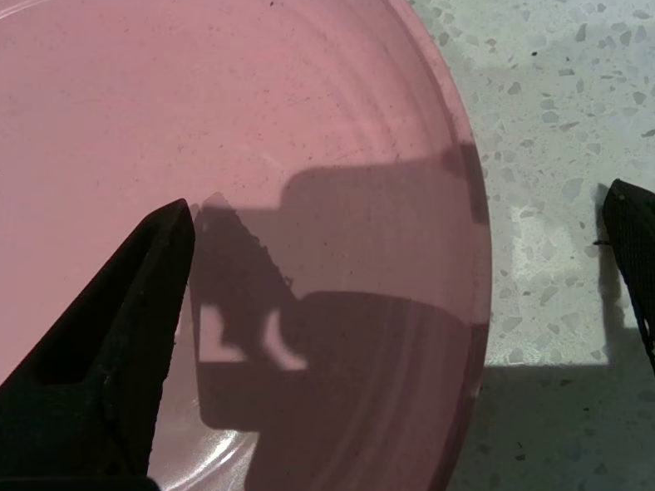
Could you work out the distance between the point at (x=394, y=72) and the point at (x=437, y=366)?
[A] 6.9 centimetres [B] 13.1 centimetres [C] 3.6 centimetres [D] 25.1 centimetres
[A] 6.9 centimetres
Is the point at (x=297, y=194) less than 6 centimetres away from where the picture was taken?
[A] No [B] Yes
[A] No
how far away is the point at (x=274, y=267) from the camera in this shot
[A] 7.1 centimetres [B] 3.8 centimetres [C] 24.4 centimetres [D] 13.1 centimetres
[D] 13.1 centimetres
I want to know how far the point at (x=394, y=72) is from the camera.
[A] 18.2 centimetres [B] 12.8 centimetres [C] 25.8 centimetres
[B] 12.8 centimetres
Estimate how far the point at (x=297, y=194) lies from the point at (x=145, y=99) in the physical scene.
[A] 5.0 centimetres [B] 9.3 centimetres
[A] 5.0 centimetres
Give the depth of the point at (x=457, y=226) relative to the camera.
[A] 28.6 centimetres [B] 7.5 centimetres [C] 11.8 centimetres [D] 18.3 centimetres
[C] 11.8 centimetres
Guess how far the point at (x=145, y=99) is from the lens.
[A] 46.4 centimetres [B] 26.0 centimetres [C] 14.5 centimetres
[C] 14.5 centimetres
